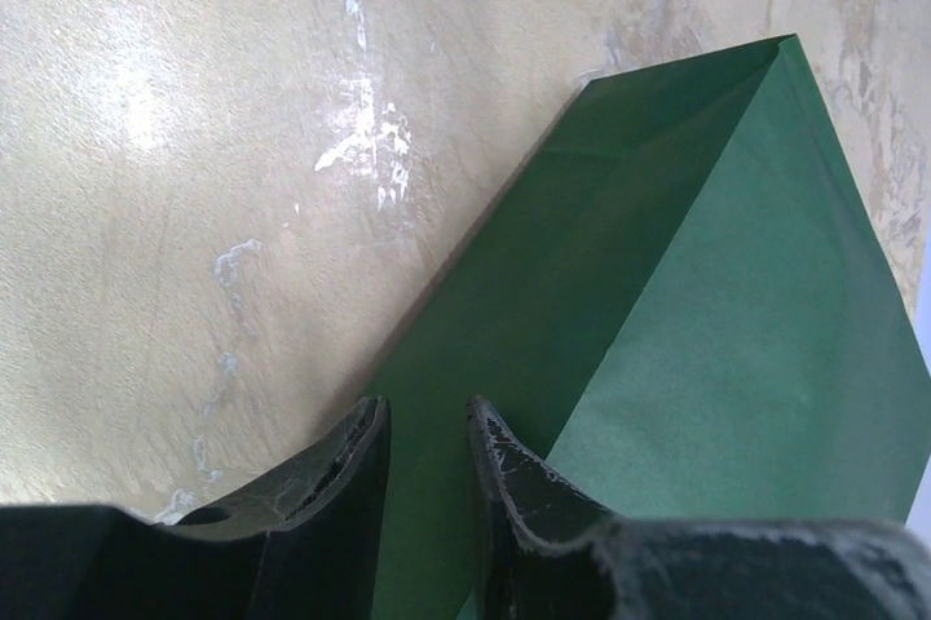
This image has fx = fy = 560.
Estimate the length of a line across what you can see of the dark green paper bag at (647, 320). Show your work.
Real span ≈ 20.7 cm
Edges: (374, 379), (889, 268)
Span in pixels = √((889 - 374)² + (379 - 268)²) = 527 px
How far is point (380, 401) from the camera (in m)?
0.137
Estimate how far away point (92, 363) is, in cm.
16.6
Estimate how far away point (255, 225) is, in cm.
18.1
